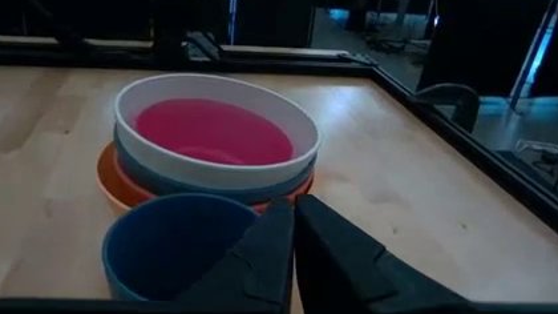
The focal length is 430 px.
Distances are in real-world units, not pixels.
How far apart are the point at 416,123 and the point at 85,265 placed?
480 mm

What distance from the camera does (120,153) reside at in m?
0.27

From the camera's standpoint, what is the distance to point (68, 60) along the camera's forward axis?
65.8 cm

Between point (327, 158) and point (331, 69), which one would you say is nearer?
point (327, 158)

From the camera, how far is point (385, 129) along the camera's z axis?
588 millimetres

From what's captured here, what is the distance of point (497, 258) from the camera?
1.230ft

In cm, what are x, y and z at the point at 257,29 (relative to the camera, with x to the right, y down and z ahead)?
(-15.0, -84.0, 283.4)

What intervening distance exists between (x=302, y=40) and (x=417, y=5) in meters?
2.60

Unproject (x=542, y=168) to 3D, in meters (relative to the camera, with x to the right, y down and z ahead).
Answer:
(1.581, 0.065, 2.718)

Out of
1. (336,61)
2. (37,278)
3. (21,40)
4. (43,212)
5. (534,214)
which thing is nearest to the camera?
(37,278)

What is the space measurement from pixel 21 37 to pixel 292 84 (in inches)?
19.24

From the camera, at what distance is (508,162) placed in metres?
0.50

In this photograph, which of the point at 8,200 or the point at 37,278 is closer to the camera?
the point at 37,278

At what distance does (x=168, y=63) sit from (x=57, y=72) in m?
0.17

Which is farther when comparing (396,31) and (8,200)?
(396,31)

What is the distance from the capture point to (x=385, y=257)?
0.07 metres

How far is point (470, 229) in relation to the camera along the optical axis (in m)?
0.41

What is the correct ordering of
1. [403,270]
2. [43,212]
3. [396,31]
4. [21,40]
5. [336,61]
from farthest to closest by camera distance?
[396,31] > [336,61] > [21,40] > [43,212] > [403,270]

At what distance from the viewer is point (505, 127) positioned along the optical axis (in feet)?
10.72

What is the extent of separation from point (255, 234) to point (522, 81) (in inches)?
158.03

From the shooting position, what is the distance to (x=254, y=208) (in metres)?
0.27

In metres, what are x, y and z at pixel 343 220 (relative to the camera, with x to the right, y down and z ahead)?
(0.013, 0.013, 0.090)

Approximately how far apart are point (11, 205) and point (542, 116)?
3.97 meters
